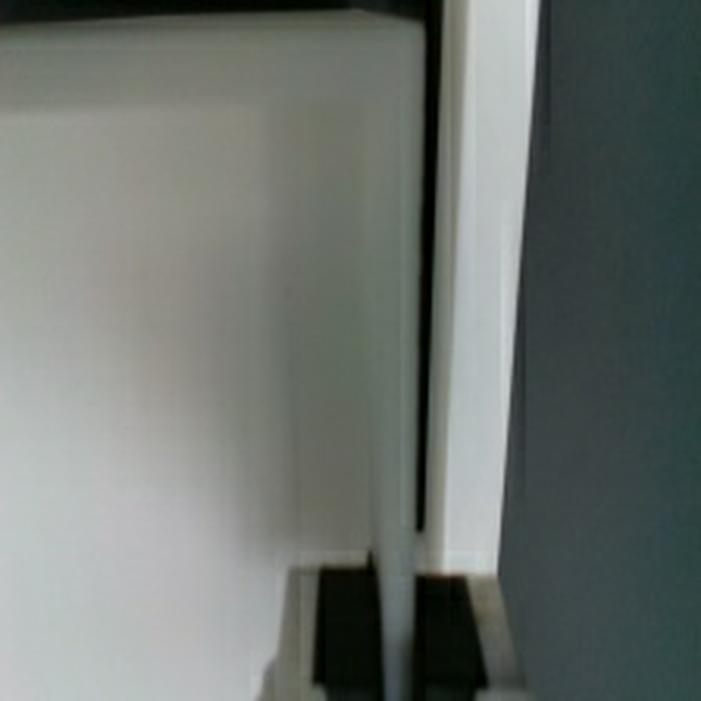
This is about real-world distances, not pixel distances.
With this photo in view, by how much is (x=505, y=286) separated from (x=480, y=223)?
0.049ft

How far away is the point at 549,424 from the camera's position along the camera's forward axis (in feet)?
0.656

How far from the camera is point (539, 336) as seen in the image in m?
0.192

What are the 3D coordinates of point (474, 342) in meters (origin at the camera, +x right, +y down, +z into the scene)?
(0.039, 0.000, 0.164)

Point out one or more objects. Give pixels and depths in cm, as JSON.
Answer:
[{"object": "thin white wall", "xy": [470, 283], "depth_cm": 15.9}]

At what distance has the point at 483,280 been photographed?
15.9 centimetres

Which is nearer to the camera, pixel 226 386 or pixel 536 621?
pixel 226 386

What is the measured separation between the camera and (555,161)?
179mm

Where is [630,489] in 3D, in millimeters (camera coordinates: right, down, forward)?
(116, 34, 209)

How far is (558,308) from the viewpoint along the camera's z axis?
19.1cm

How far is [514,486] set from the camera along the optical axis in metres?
0.204

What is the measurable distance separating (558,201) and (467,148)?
51 mm

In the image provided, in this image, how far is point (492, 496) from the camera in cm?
17.6

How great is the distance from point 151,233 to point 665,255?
18.5 centimetres

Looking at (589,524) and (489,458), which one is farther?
(589,524)

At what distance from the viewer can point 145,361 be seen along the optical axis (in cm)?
9.5
